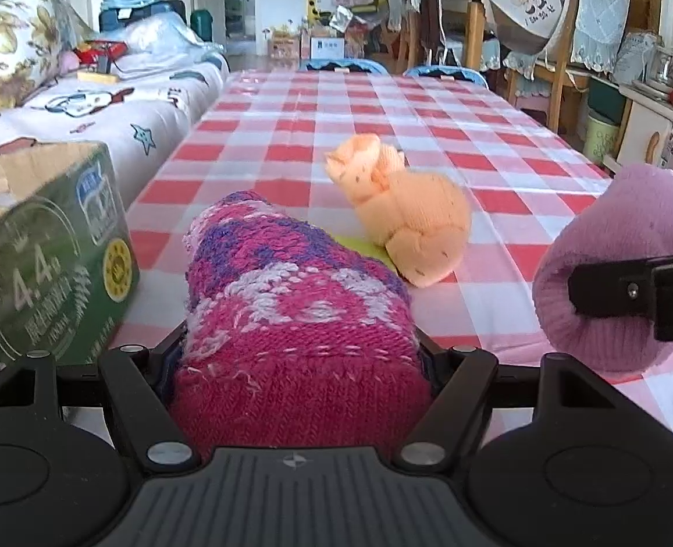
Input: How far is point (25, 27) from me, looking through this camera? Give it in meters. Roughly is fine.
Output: From where the picture was taken, point (25, 27) is about 0.84 meters away.
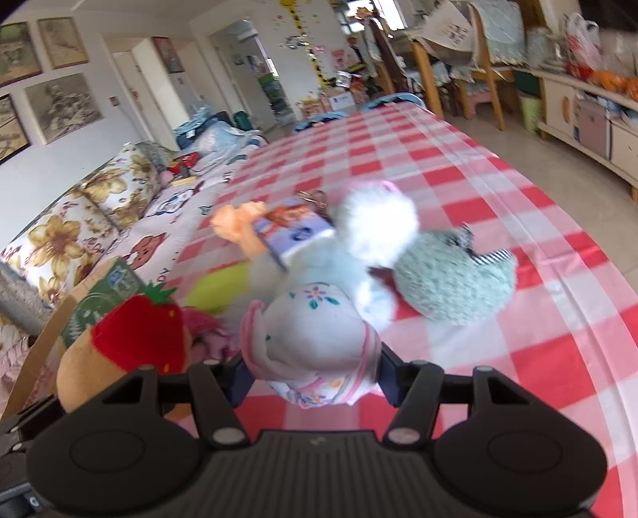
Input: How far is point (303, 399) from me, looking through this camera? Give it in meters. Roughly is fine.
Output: From where the picture was taken, point (303, 399) is about 0.11 meters away.
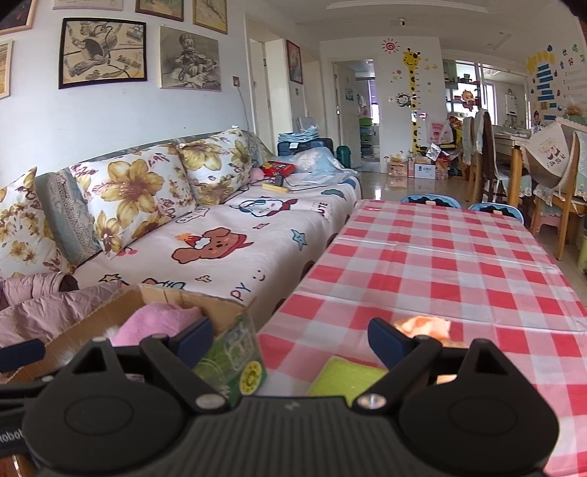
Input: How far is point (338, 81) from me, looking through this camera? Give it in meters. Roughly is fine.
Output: From where the picture was taken, point (338, 81) is about 3.53 meters away.
